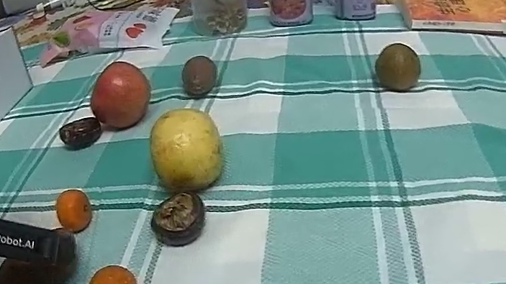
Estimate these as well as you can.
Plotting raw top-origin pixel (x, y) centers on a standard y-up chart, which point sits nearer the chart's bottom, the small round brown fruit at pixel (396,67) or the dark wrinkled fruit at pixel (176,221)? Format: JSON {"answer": "the small round brown fruit"}
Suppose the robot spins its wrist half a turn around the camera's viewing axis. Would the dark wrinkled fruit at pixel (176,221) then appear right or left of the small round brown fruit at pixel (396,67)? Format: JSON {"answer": "right"}
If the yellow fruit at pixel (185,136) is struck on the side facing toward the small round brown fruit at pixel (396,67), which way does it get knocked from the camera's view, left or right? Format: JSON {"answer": "left"}
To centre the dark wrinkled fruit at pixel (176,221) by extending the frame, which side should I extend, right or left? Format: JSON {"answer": "left"}
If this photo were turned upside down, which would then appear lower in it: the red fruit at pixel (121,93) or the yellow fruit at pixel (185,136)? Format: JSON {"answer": "the red fruit"}
